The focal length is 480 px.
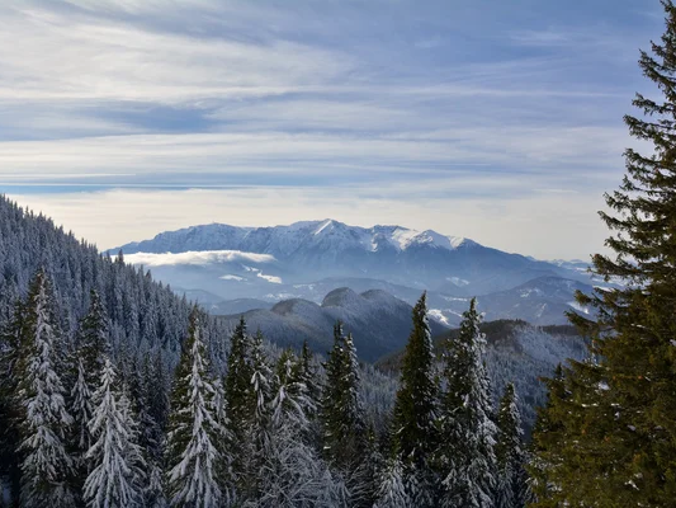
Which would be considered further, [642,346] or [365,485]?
[365,485]

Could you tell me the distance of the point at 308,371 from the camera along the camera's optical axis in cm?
3973

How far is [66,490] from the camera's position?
34.8m

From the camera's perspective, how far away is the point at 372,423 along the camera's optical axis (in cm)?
3849

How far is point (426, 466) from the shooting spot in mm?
31631

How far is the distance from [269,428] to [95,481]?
41.3 feet

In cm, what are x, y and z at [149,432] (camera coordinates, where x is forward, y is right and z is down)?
(4734, -1848, 1746)

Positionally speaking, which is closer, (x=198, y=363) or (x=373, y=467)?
(x=198, y=363)

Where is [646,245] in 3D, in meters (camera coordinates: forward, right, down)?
(10.45, 6.91, -0.19)

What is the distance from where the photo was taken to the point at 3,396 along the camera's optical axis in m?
41.7

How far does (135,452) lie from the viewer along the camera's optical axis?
1298 inches

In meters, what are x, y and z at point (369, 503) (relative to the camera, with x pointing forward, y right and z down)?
(35.38, 2.38, 18.53)

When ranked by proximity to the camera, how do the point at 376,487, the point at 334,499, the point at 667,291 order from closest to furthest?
the point at 667,291 < the point at 334,499 < the point at 376,487

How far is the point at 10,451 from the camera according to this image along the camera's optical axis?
140ft

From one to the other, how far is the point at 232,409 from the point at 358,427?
9.65m

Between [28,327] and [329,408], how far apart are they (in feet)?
75.8

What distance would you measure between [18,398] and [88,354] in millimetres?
6432

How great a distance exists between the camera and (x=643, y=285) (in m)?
10.5

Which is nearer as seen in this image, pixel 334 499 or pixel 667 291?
pixel 667 291

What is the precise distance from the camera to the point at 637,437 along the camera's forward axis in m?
9.45

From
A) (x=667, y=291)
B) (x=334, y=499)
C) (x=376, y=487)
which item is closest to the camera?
(x=667, y=291)

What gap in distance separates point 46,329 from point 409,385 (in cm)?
2569

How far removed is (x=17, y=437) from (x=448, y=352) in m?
38.3
